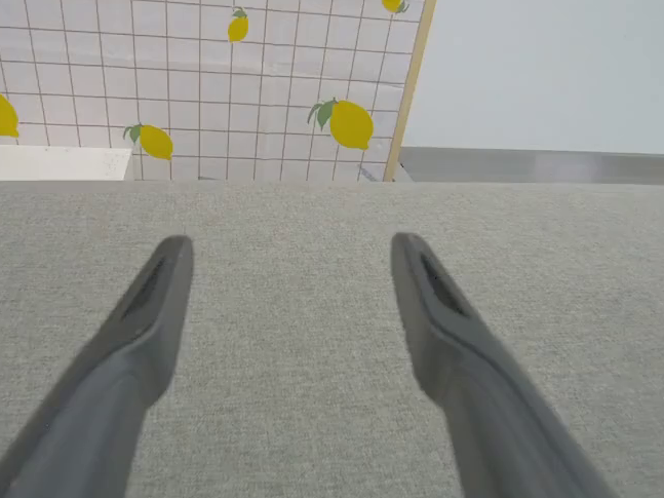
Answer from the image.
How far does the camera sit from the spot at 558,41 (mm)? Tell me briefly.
Around 994 millimetres.
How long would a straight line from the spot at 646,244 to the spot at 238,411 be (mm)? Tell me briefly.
approx 305 millimetres
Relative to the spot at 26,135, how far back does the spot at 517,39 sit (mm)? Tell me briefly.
Around 270 millimetres deeper.
